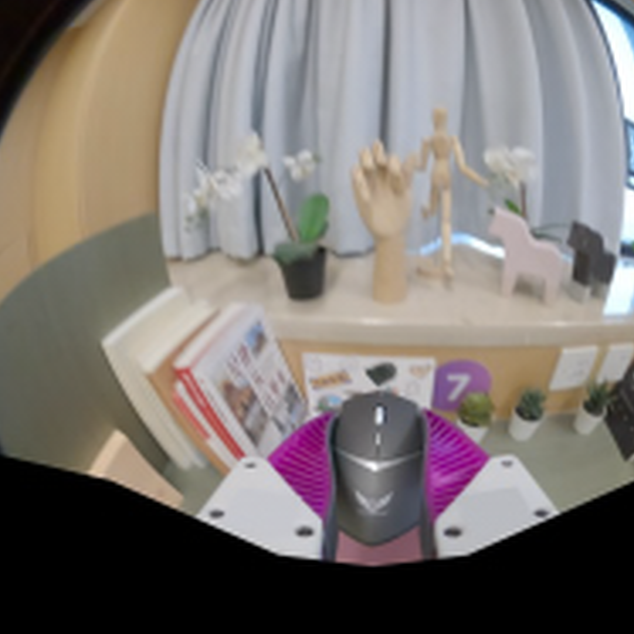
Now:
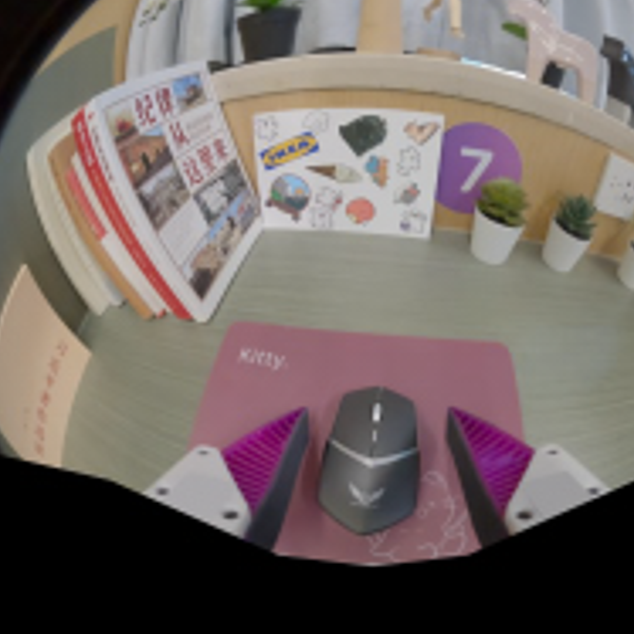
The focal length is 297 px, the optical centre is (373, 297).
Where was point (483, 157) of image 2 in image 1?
[463, 379]
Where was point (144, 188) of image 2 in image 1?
[246, 423]
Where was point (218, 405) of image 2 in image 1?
hidden
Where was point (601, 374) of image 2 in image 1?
hidden
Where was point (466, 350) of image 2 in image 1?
hidden
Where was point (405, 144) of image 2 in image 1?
[409, 379]
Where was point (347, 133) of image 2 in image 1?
[370, 373]
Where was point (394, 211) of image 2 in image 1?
hidden
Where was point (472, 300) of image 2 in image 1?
hidden
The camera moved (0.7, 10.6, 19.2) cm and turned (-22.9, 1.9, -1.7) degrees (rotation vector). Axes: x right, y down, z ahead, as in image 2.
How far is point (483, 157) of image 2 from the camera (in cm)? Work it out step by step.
In image 1: (463, 379)
Lens distortion: too large to triangulate
Depth by eye ≈ 29.3 cm
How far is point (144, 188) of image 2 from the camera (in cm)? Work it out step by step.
In image 1: (246, 423)
Lens distortion: too large to triangulate
Depth by eye ≈ 17.3 cm
